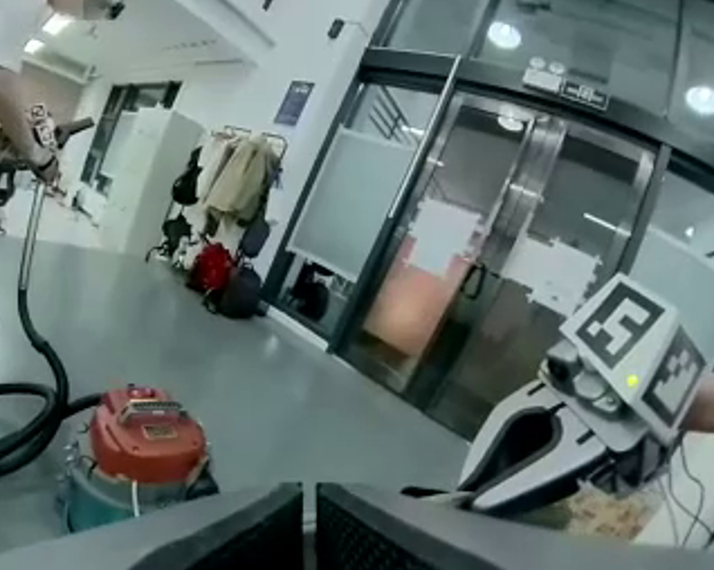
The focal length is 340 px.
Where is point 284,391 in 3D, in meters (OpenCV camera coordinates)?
(-0.424, 0.630, 1.896)

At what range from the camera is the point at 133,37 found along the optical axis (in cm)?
353.6

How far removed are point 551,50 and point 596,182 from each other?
4.227 feet

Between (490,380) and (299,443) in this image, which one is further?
(490,380)

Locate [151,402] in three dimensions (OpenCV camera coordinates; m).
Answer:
(-0.413, 0.237, 0.583)

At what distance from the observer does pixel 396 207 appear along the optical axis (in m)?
2.714

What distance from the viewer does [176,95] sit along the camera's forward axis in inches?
163.86

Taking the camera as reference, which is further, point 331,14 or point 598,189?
point 331,14

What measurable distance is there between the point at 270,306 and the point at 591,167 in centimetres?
294.1

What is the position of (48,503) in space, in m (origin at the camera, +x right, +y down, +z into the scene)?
(-0.801, 0.572, 0.566)

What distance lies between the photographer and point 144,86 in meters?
4.959

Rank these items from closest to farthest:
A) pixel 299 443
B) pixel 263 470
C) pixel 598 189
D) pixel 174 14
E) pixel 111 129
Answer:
pixel 263 470 < pixel 299 443 < pixel 598 189 < pixel 174 14 < pixel 111 129

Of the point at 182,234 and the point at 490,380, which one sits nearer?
the point at 490,380

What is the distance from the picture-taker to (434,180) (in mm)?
2689

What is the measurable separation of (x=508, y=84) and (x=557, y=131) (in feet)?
1.744

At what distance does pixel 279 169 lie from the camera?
279.4 cm

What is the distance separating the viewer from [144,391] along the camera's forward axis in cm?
65.3

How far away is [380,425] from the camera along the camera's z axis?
2034 millimetres

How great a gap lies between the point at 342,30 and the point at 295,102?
2.755 ft

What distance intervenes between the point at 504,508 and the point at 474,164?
2.727 m

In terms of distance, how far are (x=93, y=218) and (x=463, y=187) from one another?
218.12 inches

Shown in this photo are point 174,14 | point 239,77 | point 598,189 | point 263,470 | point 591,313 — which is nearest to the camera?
point 591,313

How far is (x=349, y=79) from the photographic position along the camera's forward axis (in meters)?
3.020
